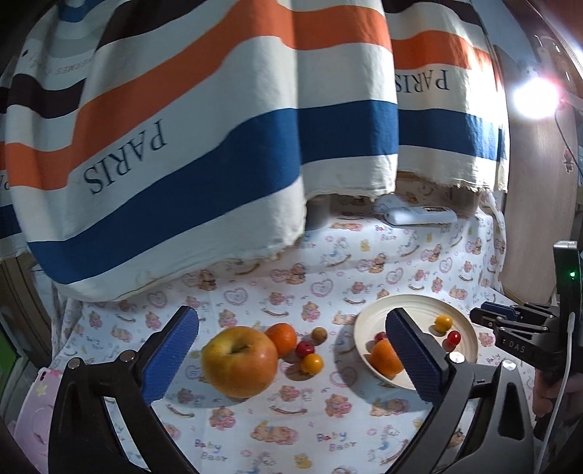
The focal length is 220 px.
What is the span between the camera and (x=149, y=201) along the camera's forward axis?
208mm

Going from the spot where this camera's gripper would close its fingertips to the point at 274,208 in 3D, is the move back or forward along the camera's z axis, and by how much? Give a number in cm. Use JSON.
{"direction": "forward", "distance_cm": 4.7}

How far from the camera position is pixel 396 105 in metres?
0.210

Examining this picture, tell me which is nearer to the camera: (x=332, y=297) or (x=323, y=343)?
(x=323, y=343)

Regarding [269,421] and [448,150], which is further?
[448,150]

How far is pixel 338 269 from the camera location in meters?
0.328

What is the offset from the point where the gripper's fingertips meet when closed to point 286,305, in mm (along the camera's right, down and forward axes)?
(-6, 61, 207)

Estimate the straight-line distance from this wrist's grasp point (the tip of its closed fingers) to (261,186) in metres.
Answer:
0.092

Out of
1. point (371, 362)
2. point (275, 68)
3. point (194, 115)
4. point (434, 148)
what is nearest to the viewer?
point (275, 68)

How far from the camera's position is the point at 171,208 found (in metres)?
0.212

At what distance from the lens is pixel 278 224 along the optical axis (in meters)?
0.183

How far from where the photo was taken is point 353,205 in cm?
39.5

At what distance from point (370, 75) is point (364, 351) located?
33.7 cm

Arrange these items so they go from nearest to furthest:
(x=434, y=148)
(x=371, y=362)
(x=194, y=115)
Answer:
(x=194, y=115)
(x=371, y=362)
(x=434, y=148)

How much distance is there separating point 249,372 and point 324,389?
10.0cm

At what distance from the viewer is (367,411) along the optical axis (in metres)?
0.187

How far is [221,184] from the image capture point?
0.636 ft

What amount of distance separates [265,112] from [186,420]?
12.70 inches

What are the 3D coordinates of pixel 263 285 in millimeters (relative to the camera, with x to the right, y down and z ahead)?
(-39, 61, 321)

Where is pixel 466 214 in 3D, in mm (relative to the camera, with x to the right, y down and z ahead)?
(360, -58, 351)

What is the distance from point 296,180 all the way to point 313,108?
106 millimetres

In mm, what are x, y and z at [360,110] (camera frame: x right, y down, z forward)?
(75, -143, 203)

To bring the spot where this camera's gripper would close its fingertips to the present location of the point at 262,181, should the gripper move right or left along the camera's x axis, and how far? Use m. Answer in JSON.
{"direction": "left", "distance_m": 0.022}

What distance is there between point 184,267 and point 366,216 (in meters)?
0.288

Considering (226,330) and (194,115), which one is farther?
(226,330)

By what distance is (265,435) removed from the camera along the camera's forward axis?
6.66 inches

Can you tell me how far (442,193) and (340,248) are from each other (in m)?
0.318
